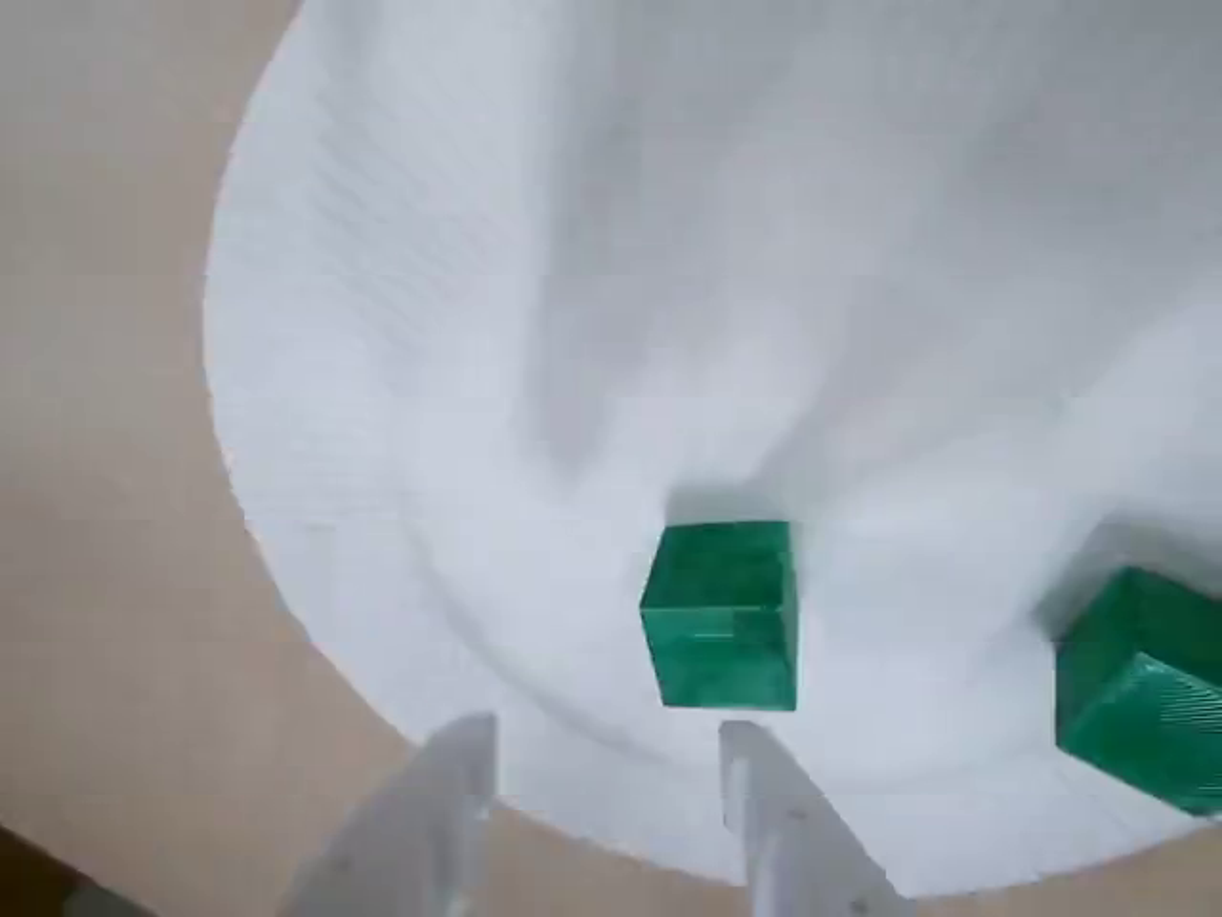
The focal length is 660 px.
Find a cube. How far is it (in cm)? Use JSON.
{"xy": [718, 602], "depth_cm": 9.6}
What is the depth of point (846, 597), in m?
0.122
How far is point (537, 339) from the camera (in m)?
0.111
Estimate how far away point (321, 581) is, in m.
0.151
